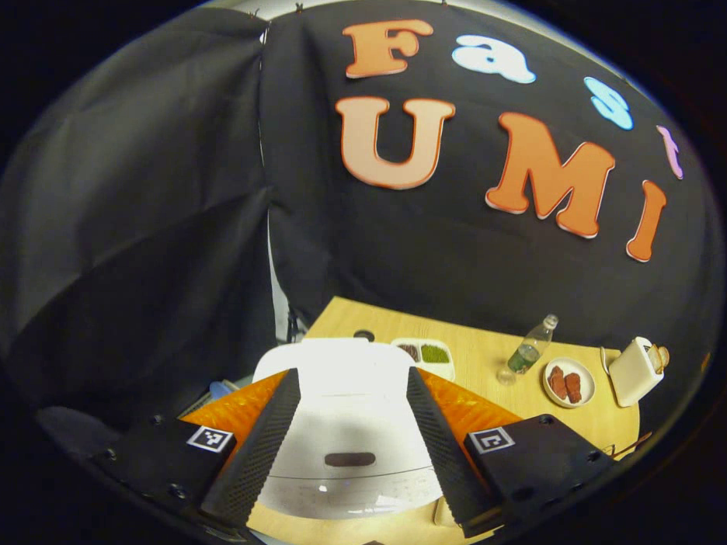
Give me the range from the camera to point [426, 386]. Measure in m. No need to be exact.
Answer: Roughly 0.12 m
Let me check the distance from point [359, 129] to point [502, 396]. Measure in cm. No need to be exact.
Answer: Roughly 87 cm
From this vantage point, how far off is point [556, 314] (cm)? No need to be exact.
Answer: Roughly 58 cm
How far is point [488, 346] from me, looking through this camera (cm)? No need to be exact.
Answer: Roughly 61 cm
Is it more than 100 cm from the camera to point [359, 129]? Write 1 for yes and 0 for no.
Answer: 0
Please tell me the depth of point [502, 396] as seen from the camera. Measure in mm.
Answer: Roughly 438 mm
